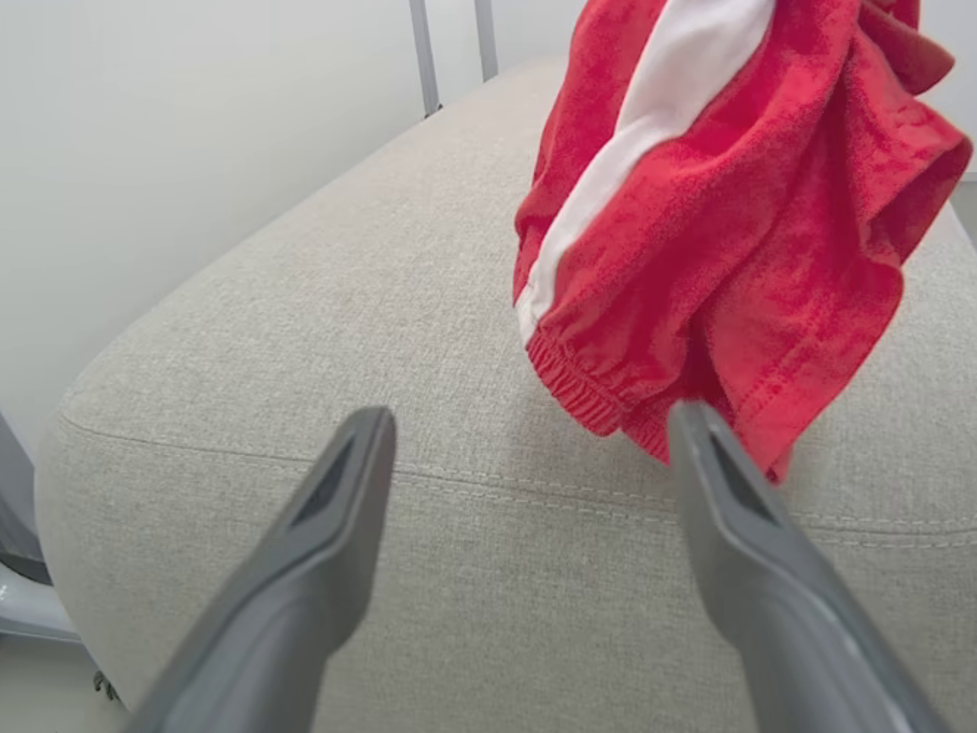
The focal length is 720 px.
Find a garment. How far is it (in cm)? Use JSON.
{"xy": [751, 165], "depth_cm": 17.4}
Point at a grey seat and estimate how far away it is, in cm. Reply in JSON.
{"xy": [534, 699], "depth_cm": 32.0}
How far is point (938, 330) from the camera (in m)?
0.34
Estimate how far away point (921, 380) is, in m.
0.31
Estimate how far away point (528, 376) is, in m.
0.33
